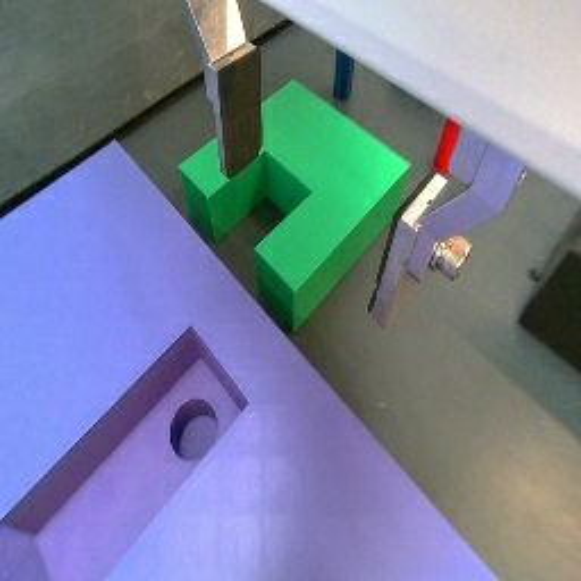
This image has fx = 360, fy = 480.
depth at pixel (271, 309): 20.5 cm
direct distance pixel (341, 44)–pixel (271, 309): 14.0 cm
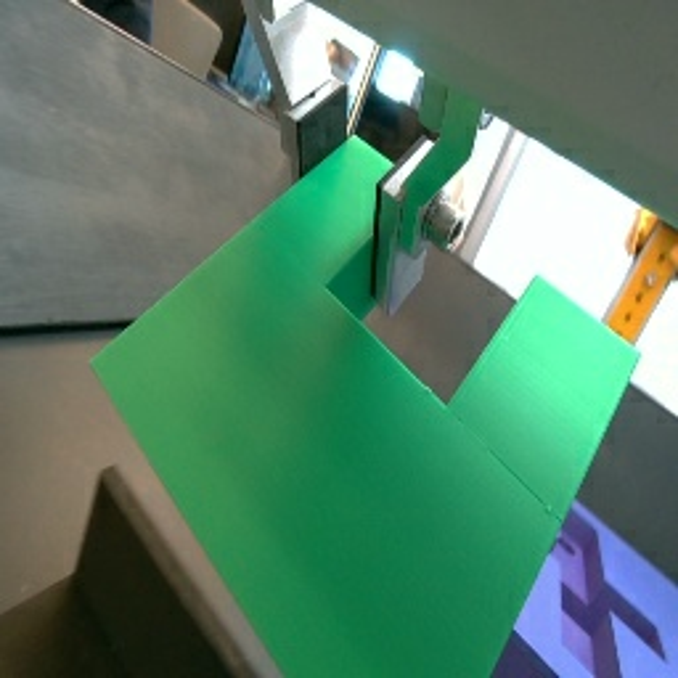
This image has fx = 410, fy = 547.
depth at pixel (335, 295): 12.2 cm
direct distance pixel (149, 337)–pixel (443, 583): 8.3 cm
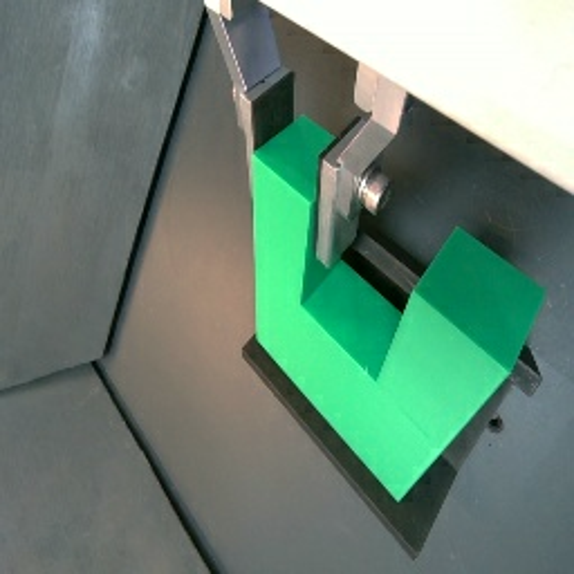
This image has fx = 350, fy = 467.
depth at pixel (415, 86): 7.1 cm
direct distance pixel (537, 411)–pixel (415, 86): 15.3 cm
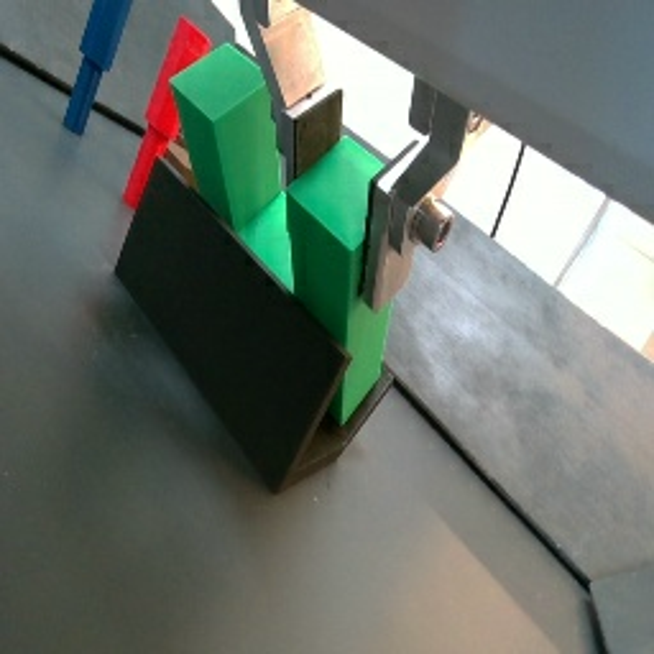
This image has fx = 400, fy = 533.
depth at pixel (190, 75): 16.3 cm
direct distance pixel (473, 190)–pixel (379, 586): 120.1 cm
